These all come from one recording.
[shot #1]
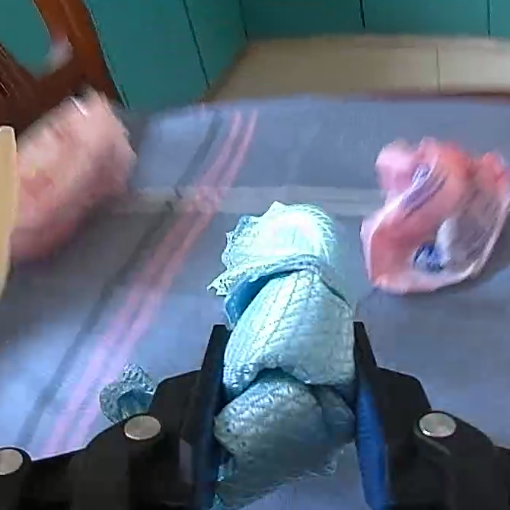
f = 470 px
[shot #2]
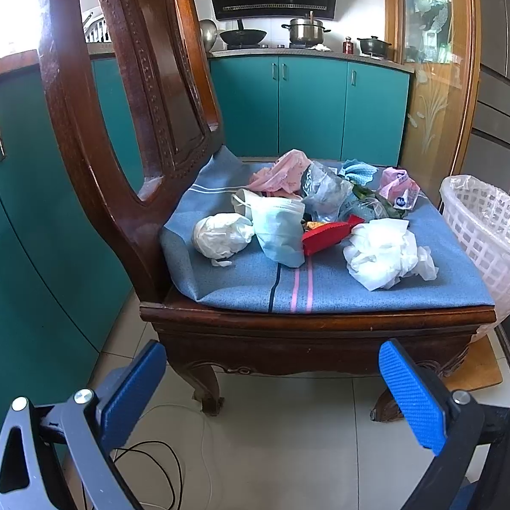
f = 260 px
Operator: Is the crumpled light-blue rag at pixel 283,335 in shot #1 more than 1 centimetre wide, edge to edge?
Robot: yep
